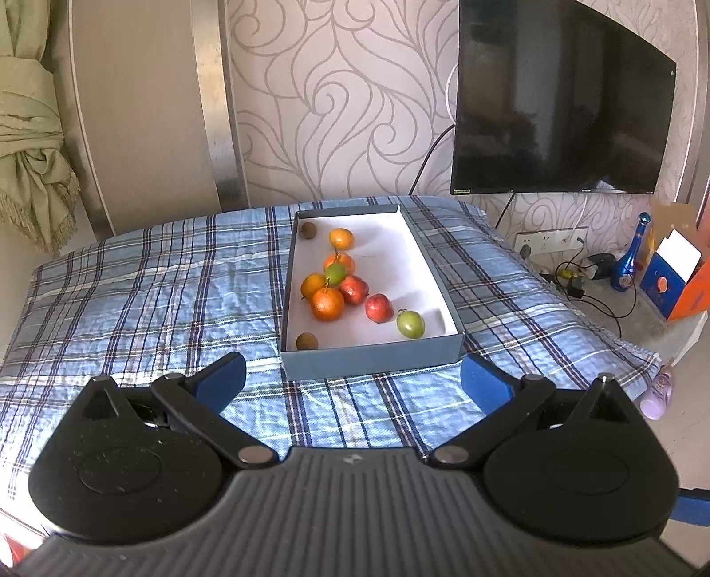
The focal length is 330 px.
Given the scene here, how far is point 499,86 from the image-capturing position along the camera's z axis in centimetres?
56.3

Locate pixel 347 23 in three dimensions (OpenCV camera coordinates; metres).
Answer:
(-0.015, -0.511, 0.520)

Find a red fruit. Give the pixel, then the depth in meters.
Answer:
[354,290], 0.375 meters

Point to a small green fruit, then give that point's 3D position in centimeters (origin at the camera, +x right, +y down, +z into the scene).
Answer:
(336, 273), at (-2.1, -0.7, 39.0)

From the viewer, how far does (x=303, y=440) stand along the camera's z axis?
0.812 ft

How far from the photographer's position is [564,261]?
3.335 feet

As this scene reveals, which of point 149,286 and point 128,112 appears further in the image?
point 128,112

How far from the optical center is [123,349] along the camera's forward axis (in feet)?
1.103

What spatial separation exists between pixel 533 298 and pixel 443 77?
0.526m

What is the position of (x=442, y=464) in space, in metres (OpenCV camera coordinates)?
(0.018, 0.037, 0.058)

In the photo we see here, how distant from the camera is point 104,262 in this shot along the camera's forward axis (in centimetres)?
47.7

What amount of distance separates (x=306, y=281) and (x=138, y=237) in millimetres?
359

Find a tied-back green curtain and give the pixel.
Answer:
(31, 147)

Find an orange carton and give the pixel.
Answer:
(679, 275)

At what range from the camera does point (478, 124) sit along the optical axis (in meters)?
0.612

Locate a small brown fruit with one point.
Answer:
[307, 342]

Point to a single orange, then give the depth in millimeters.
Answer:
[342,239], 479 millimeters

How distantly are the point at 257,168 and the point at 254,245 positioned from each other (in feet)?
0.802

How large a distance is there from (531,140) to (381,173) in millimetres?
374

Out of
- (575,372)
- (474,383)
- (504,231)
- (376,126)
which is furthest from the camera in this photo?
(504,231)

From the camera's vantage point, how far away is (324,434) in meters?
0.252

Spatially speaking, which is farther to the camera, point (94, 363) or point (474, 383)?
point (94, 363)

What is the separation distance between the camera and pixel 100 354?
325mm
